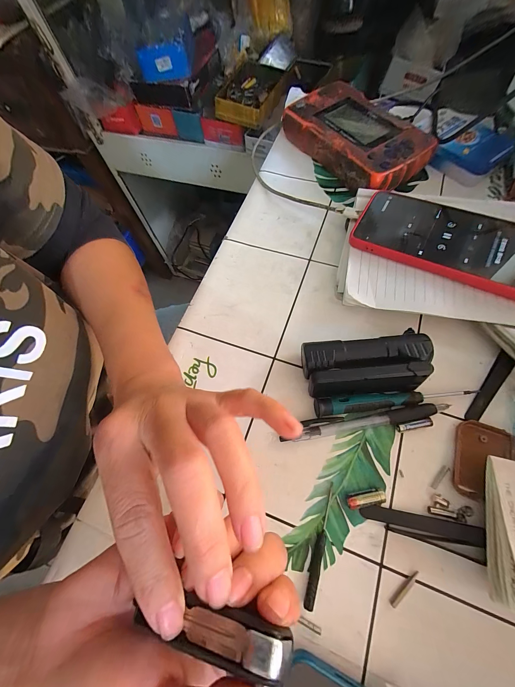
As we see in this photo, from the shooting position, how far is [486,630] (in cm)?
16.7

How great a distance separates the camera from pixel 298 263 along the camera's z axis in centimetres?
28.5

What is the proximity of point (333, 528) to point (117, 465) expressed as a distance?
0.545 ft

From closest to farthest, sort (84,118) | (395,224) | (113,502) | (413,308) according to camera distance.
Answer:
(113,502), (413,308), (395,224), (84,118)

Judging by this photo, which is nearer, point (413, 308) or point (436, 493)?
point (436, 493)

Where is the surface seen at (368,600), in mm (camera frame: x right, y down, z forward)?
(75, 175, 176)

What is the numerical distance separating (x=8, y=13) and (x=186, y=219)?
23.94 inches

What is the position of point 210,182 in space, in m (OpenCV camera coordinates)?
(-0.121, -0.416, 0.667)

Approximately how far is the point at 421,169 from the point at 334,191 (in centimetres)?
10.2

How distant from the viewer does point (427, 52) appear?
46.2cm

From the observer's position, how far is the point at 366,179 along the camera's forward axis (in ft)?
0.95

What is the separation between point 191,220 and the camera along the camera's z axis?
3.457ft

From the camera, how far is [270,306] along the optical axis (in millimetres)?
265

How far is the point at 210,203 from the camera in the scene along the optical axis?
961mm

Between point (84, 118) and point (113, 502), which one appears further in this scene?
point (84, 118)

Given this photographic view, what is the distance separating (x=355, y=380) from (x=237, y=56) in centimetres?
79.4

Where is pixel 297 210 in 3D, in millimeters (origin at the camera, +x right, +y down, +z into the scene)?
(48, -160, 310)

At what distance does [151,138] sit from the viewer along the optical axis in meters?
0.62

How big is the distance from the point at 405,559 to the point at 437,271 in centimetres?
23.1

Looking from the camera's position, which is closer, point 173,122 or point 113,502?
point 113,502

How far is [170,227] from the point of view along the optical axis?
40.64 inches

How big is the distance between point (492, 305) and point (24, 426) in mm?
370

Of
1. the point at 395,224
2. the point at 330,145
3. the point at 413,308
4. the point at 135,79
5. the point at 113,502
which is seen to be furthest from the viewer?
the point at 135,79
